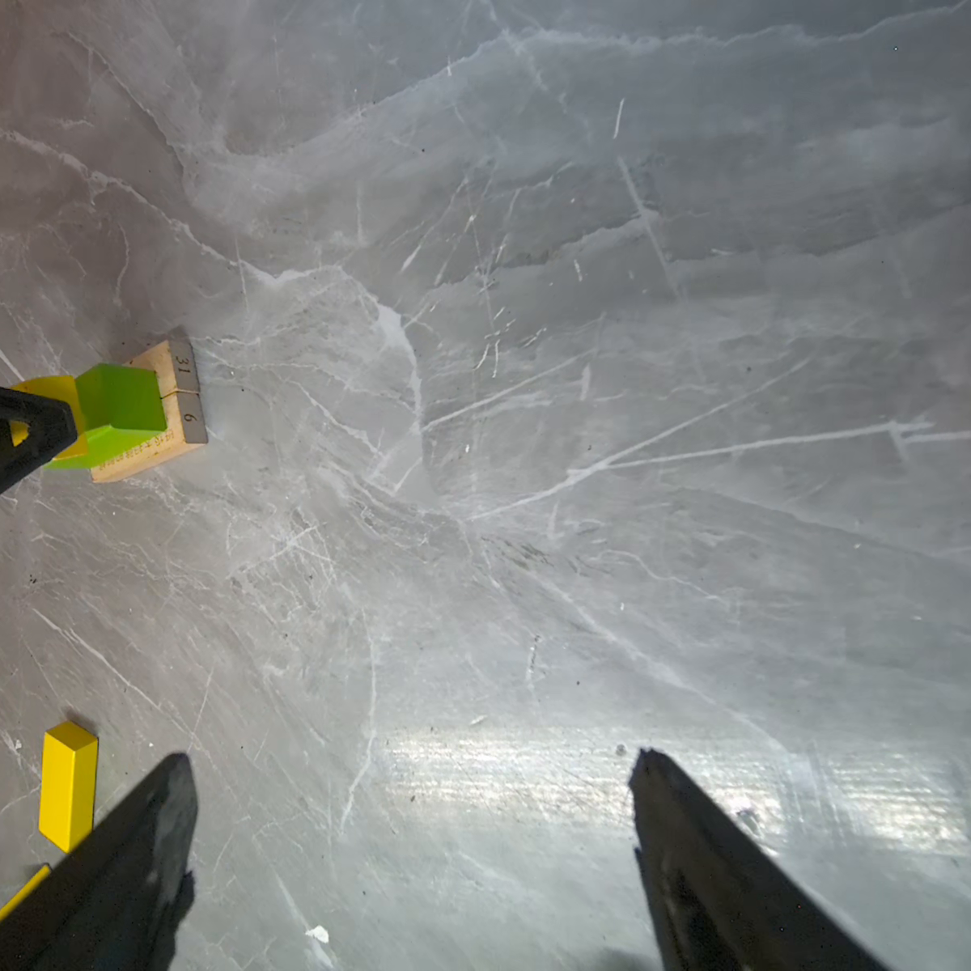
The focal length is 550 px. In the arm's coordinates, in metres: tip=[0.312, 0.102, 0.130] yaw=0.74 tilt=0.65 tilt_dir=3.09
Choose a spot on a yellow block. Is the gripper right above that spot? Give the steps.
Yellow block: pixel (68, 794)
Spot straight below the gripper: (562, 613)
Offset right in the picture ≈ -0.278 m
Offset up in the picture ≈ -0.128 m
Picture right, in the arm's axes = (cos(yaw), sin(yaw)) = (cos(0.74), sin(0.74)) = (0.738, 0.674)
Picture up, in the arm's axes = (-sin(yaw), cos(yaw)) = (-0.674, 0.738)
Move = offset right * picture right + offset up * picture up = -0.278 * (0.738, 0.674) + (-0.128) * (-0.674, 0.738) = (-0.119, -0.282) m
Target = tip + move = (0.312, 0.102) + (-0.119, -0.282) = (0.193, -0.180) m
Length of the move = sqrt((-0.119)^2 + (-0.282)^2) = 0.306 m
Lined up (within 0.02 m)? 0.306 >= 0.02, so no
